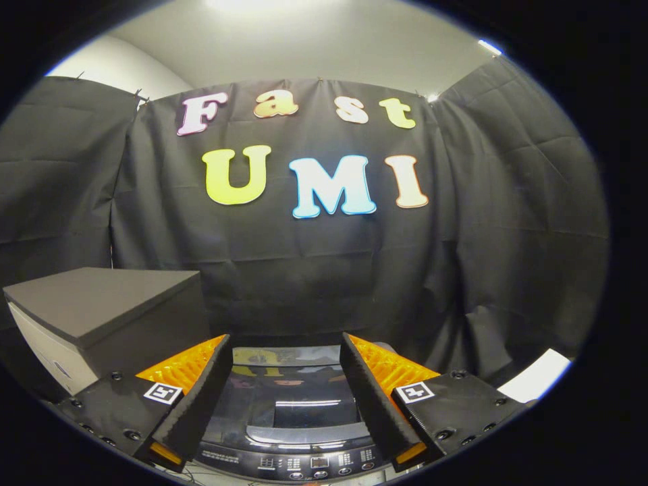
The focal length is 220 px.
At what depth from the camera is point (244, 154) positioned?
2.976 ft

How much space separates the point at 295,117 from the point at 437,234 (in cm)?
94.6

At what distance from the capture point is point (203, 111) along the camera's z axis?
853mm

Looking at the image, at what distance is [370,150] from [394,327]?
3.158 feet

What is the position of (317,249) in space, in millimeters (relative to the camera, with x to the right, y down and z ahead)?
(-26, 30, 916)

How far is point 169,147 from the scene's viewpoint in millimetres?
798

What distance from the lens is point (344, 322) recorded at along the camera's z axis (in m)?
0.920

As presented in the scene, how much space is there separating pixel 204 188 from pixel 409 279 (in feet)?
3.403

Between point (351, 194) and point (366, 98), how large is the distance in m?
0.729

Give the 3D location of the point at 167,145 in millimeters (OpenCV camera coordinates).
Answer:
(-748, -581, 794)

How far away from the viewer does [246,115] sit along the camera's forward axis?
0.910 metres

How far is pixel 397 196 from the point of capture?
95.0 centimetres

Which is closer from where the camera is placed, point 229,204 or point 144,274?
point 144,274

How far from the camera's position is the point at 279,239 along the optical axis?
0.909m

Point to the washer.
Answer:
(288, 432)

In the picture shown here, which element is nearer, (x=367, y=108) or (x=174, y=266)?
(x=174, y=266)

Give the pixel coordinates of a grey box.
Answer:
(102, 304)

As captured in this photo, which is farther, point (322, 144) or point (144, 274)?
point (322, 144)

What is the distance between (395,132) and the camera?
0.988 metres
